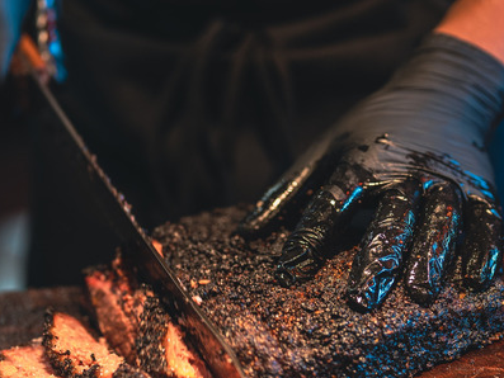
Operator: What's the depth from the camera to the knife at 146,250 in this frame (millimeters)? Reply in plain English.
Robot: In camera coordinates, the knife at 146,250 has a depth of 505 millimeters.
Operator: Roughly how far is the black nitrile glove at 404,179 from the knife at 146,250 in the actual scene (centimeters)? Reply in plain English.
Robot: The segment joining the black nitrile glove at 404,179 and the knife at 146,250 has a length of 17.2 centimeters.
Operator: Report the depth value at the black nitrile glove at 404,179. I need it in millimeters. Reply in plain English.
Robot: In camera coordinates, the black nitrile glove at 404,179 has a depth of 520 millimeters.
